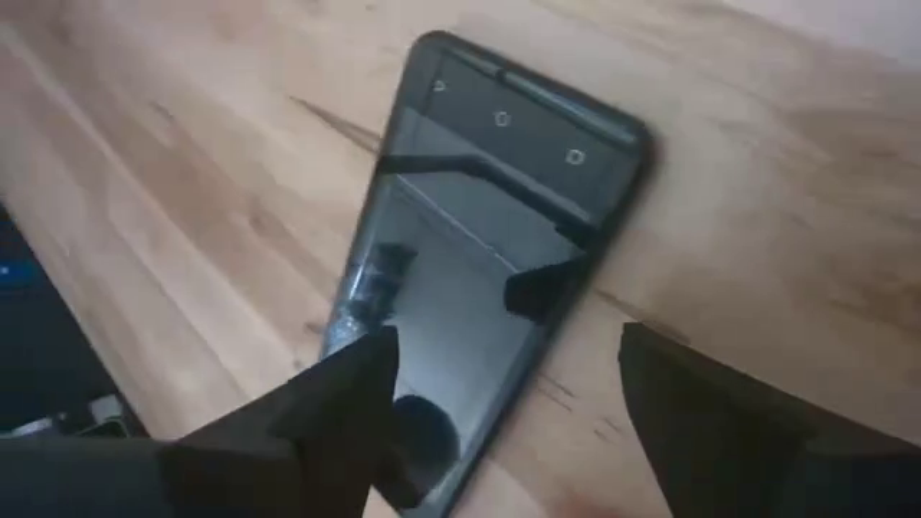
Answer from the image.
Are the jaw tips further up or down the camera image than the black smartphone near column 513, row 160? Down.
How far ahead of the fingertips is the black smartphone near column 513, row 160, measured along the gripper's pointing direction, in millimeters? Around 24 mm.
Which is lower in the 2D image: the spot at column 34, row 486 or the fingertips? The spot at column 34, row 486.
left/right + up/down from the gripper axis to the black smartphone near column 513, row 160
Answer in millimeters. Right 2 mm; up 38 mm.
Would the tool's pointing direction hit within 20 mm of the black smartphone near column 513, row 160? No.
